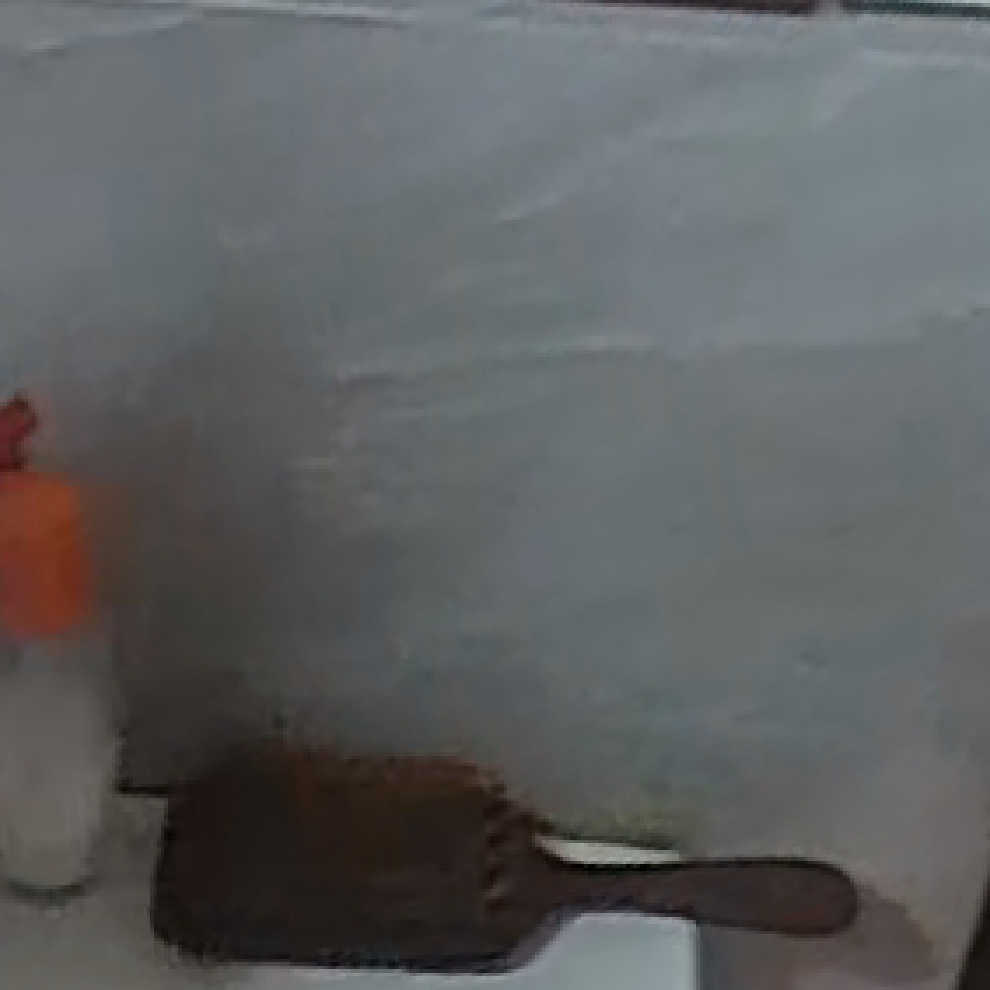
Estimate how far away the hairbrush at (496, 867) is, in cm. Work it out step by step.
Opposite edges: (156, 853), (859, 889)
True size across the line of sight ≈ 24.8 cm
Size in the image = √((859 − 156)² + (889 − 853)²) = 704 px
Focal length ≈ 2180 px
Depth = focal length × true size ÷ size in the image = 2180 × 24.8 ÷ 704 = 76.8 cm
